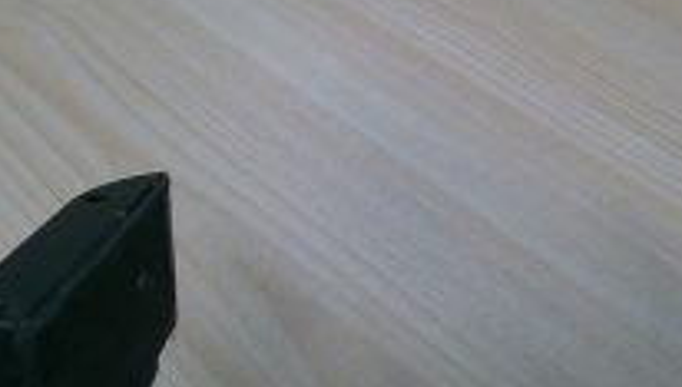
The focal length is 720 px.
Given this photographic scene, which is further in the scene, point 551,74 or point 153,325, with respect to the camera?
point 551,74

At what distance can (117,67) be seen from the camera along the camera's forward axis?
17.2 centimetres

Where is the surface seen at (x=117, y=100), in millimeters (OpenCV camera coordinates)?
(-51, -21, 166)

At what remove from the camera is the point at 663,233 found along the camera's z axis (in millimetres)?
138

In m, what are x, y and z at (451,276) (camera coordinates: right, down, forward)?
(0.021, 0.016, 0.136)

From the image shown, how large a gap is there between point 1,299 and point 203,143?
9.4cm

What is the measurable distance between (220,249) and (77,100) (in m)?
0.055

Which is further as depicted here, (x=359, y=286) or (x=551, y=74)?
(x=551, y=74)

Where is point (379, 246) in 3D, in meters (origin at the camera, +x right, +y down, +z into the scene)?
(0.008, 0.010, 0.141)

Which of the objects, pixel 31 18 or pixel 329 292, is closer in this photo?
pixel 329 292

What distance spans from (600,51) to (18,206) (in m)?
0.133

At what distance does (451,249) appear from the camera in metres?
0.139

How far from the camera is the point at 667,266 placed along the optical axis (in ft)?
0.438

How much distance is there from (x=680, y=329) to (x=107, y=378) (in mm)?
98

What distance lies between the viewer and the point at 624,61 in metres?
0.163

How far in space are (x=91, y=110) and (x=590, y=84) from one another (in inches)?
4.47

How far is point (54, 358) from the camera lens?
66mm

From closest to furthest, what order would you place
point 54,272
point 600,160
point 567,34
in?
point 54,272, point 600,160, point 567,34

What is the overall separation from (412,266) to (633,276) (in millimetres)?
42

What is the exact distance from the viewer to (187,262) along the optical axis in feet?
0.466

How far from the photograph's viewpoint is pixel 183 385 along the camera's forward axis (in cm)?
12.9

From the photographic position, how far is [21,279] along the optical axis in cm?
6.9

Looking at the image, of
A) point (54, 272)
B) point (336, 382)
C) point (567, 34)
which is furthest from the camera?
point (567, 34)
